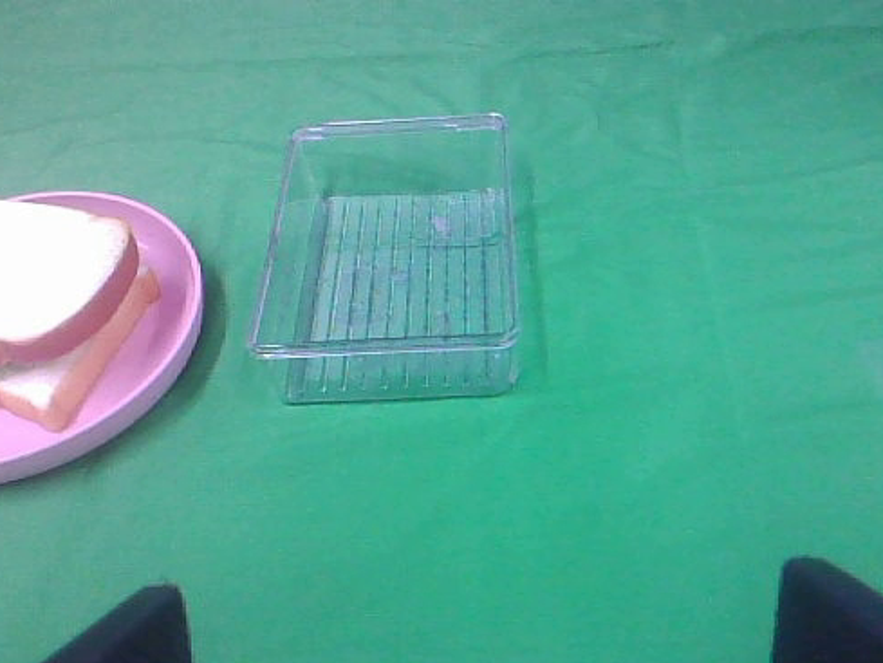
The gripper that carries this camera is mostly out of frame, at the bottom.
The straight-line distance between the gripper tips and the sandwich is 41 centimeters.
